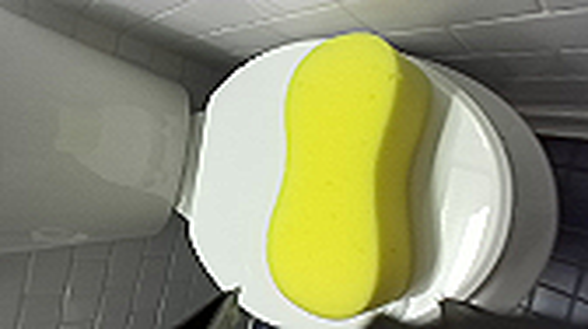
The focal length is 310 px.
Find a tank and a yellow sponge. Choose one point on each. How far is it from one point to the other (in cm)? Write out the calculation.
Tank: at (96, 113), depth ~ 51.4 cm
Yellow sponge: at (341, 257), depth ~ 24.4 cm
Offset across the image ~ 39.9 cm
Depth offset = 51.4 - 24.4 = 27.0 cm
Straight-line distance = sqrt(offset across the image**2 + depth offset**2) = sqrt(39.9**2 + 27.0**2) = 48.2 cm
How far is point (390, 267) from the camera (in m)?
0.232
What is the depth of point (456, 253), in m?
0.238
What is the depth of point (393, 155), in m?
0.245
